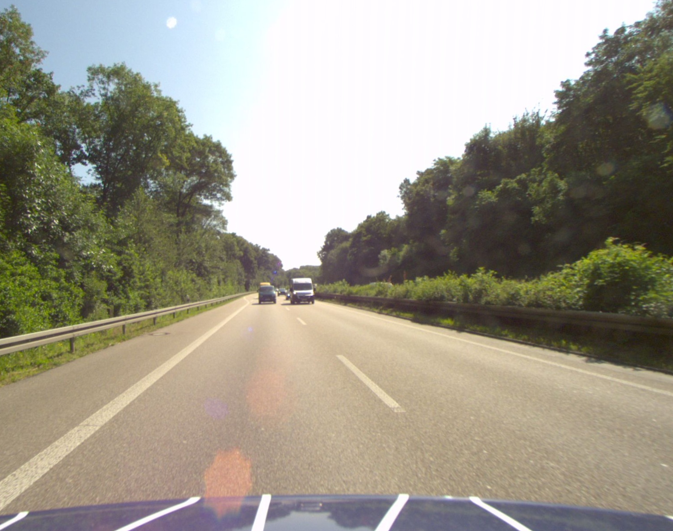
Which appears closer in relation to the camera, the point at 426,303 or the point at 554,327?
the point at 554,327

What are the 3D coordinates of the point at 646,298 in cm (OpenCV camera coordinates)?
(562, 67, 871)

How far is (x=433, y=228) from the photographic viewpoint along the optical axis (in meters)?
58.6

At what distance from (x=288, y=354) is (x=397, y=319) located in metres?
10.4

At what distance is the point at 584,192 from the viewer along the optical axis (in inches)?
1246

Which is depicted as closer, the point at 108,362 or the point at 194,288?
the point at 108,362

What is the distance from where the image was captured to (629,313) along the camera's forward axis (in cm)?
850

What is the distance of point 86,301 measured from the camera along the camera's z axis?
48.6 feet

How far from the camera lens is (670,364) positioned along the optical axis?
25.2ft

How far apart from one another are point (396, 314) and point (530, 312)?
31.9 feet

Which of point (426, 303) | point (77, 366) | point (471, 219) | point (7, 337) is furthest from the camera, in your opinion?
point (471, 219)

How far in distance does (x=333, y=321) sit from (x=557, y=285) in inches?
361

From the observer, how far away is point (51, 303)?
457 inches

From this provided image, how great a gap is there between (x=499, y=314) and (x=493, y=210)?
102 ft

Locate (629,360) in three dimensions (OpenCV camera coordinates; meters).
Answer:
(5.12, 1.77, 8.28)

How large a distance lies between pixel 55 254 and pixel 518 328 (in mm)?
16375

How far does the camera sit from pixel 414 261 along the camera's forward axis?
224 ft

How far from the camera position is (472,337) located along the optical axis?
502 inches

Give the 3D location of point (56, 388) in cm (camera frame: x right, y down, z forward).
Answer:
(-504, 219, 638)

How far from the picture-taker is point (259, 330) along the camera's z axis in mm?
15477

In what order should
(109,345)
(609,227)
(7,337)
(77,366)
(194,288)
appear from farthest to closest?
(194,288) > (609,227) > (109,345) > (7,337) > (77,366)

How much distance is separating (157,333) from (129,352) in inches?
195
